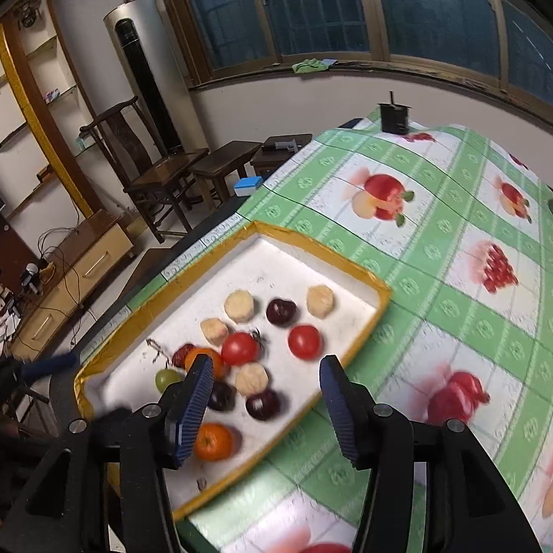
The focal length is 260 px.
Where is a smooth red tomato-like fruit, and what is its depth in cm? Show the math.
Pixel: (303, 337)
Endpoints: (305, 324), (305, 360)
Size in pixels = 360 - 324 = 36 px
True size ≈ 3.1 cm
Depth = focal length * true size / size in pixels = 260 * 3.1 / 36 = 22.4 cm
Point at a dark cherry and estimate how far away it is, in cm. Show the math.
Pixel: (280, 312)
Endpoints: (265, 310), (294, 314)
Size in pixels = sqrt((294 - 265)^2 + (314 - 310)^2) = 29 px
True size ≈ 2.8 cm
Depth = focal length * true size / size in pixels = 260 * 2.8 / 29 = 25.1 cm
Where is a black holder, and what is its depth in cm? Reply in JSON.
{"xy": [393, 114], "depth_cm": 36.0}
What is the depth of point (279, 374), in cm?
22.8
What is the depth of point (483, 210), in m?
0.282
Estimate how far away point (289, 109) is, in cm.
125.2
